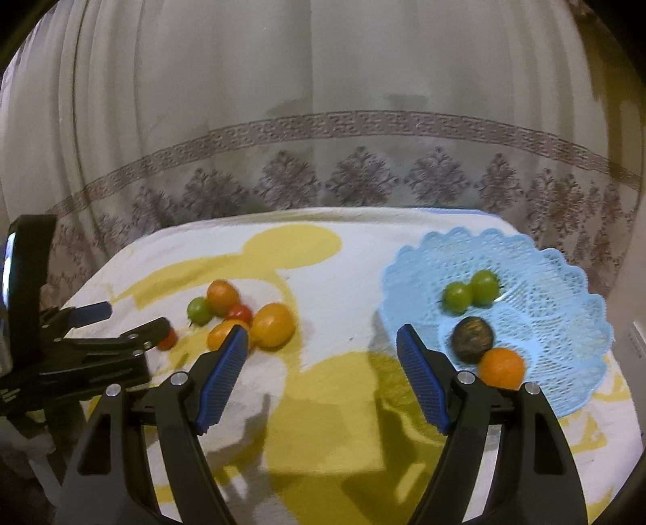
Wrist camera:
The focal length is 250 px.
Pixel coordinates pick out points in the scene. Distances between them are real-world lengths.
What's the length of the vector from the spot at pixel (279, 173) to the spot at pixel (156, 310)? Best guess: 347 millimeters.
Which is further into the scene, the spot at pixel (156, 310) or the spot at pixel (510, 129)? The spot at pixel (510, 129) is further away.
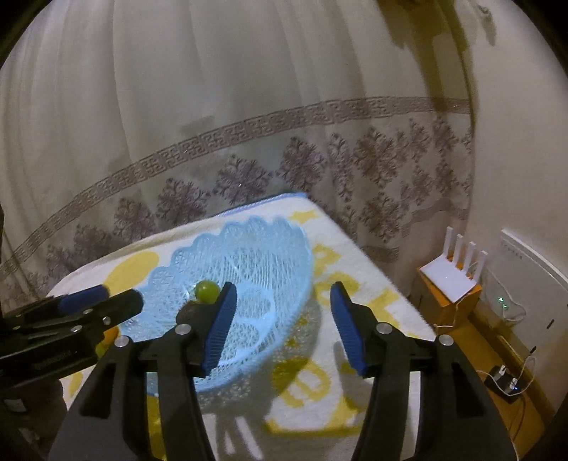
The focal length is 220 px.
What's the length of the vector from the spot at pixel (305, 242) to the spot at pixel (129, 253)? Best guess: 439 millimeters.
Which is further into the scene, the spot at pixel (372, 169) or the spot at pixel (182, 284)? The spot at pixel (372, 169) is further away.
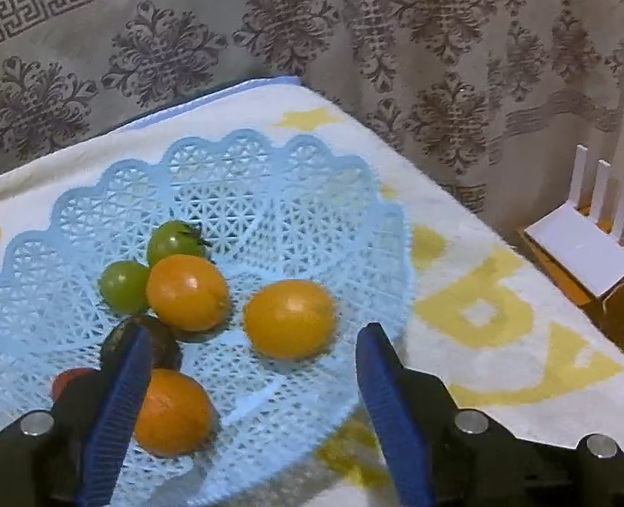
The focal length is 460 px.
What's the length of the vector from the spot at pixel (35, 188) to the spot at pixel (244, 501)? Best guess: 355 millimeters.
Which is further into the scene, the spot at pixel (35, 188) or the spot at pixel (244, 501)? The spot at pixel (35, 188) is further away.
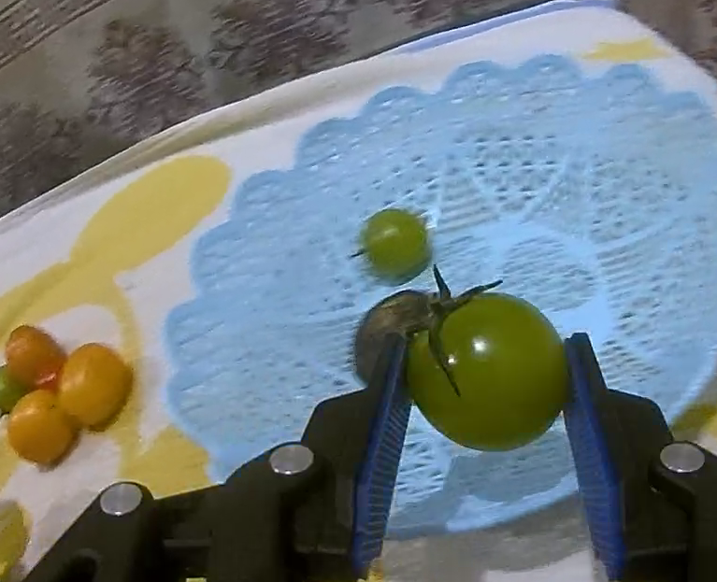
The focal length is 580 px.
What's the length of the vector from the spot at pixel (28, 274) to the spot at pixel (185, 59)? Best guess: 245 millimeters.
Which is further into the scene, the spot at pixel (185, 59) or the spot at pixel (102, 456)? The spot at pixel (185, 59) is further away.
